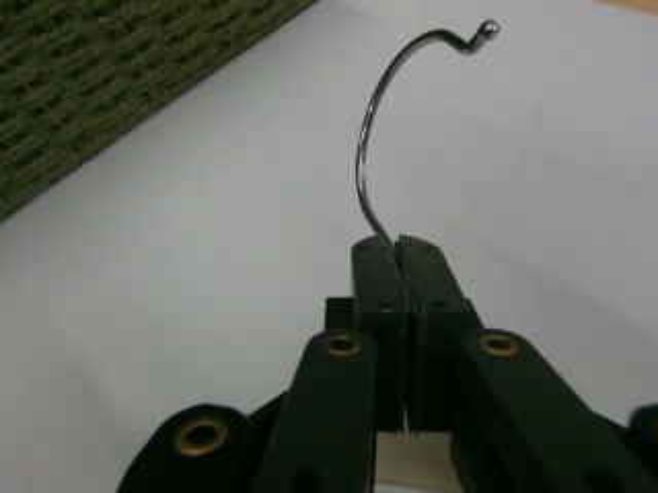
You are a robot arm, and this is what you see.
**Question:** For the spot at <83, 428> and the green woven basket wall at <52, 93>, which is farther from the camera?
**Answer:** The green woven basket wall at <52, 93> is farther.

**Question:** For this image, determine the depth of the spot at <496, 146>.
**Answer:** The spot at <496, 146> sits about 19.8 centimetres away.

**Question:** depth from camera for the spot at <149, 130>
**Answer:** It's 25.7 centimetres away.

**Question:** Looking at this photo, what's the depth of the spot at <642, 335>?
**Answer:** The spot at <642, 335> sits about 14.1 centimetres away.

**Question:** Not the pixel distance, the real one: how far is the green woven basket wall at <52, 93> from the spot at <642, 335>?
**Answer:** Looks like 27.0 centimetres.

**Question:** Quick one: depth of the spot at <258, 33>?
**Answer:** It's about 28.0 centimetres away.

